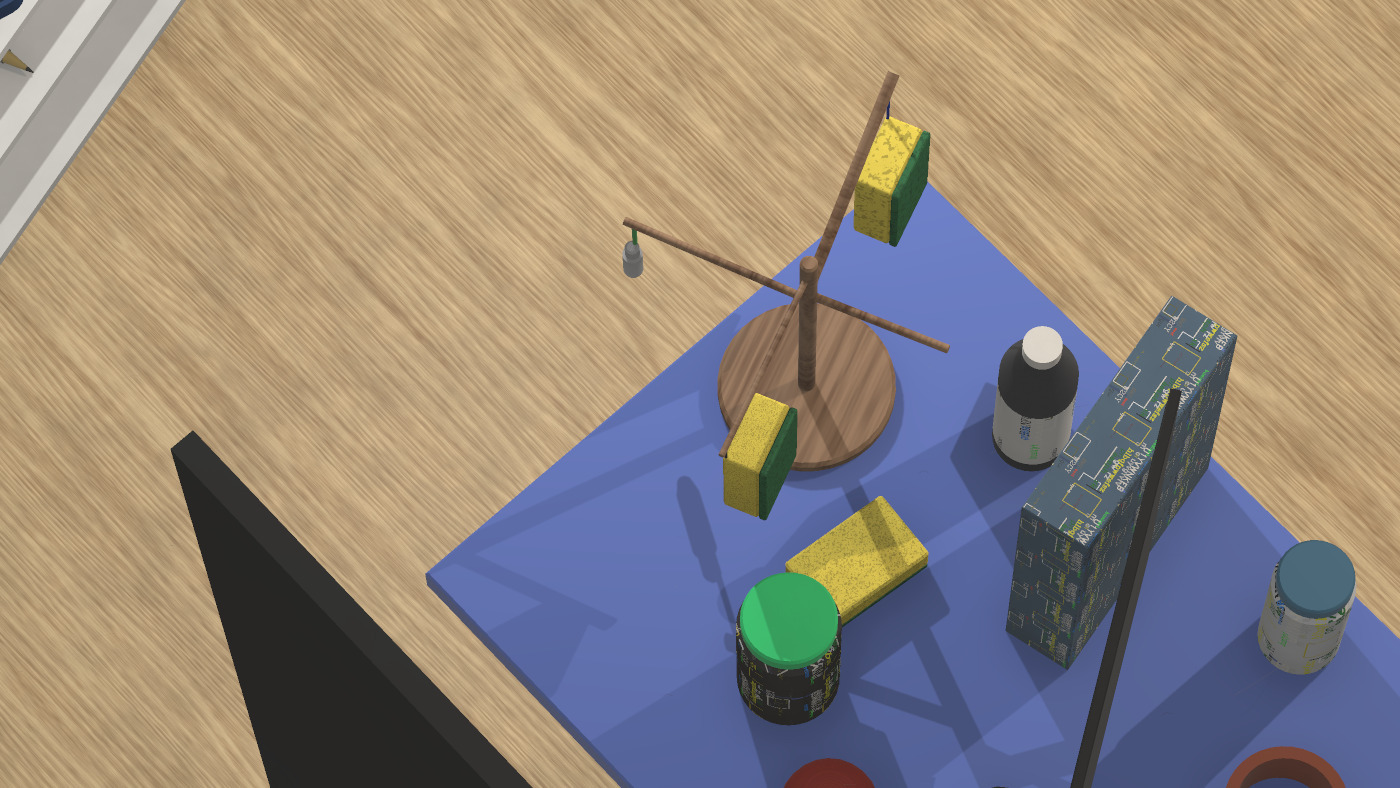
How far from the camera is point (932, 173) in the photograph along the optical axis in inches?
200.04

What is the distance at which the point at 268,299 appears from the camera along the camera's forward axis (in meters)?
5.038

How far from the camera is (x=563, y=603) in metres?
3.945

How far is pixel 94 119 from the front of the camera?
5.101 m

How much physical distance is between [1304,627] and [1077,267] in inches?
49.87

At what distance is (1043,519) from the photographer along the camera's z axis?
3.680m

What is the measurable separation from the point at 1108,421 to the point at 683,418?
42.7cm

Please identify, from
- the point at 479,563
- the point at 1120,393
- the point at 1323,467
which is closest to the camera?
the point at 1120,393

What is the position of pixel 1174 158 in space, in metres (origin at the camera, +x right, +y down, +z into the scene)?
(0.473, -0.235, 5.084)

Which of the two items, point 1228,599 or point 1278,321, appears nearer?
point 1228,599

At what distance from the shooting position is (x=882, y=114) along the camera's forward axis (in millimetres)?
3809

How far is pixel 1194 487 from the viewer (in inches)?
156.40

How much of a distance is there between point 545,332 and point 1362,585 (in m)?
0.834

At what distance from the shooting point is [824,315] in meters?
4.018

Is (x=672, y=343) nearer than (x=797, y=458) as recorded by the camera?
No

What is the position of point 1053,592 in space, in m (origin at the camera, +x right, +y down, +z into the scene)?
(0.263, 0.148, 3.792)

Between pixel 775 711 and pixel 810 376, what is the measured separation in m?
0.273
